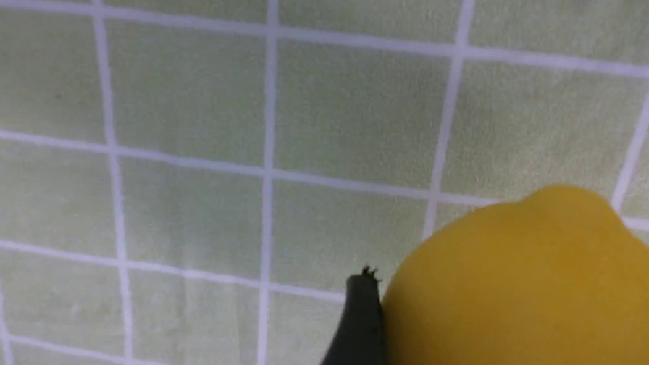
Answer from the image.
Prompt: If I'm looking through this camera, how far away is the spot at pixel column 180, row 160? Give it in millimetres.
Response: The spot at pixel column 180, row 160 lies at roughly 167 millimetres from the camera.

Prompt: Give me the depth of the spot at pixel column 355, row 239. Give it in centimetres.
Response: The distance from the camera to the spot at pixel column 355, row 239 is 17.0 centimetres.

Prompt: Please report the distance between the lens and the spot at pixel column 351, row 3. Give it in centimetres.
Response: From the viewpoint of this photo, the spot at pixel column 351, row 3 is 14.1 centimetres away.

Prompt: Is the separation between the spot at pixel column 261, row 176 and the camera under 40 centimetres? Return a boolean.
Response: true

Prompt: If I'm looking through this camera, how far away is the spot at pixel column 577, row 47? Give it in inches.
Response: The depth of the spot at pixel column 577, row 47 is 5.5 inches.

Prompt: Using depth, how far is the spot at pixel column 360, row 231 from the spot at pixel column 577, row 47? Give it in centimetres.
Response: The spot at pixel column 577, row 47 lies at a distance from the spot at pixel column 360, row 231 of about 7.6 centimetres.

